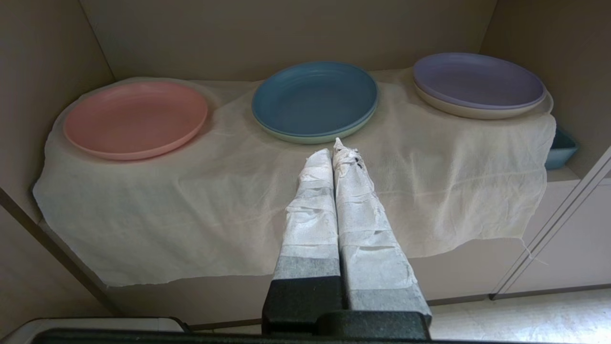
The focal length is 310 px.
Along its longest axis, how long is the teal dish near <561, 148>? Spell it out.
six centimetres
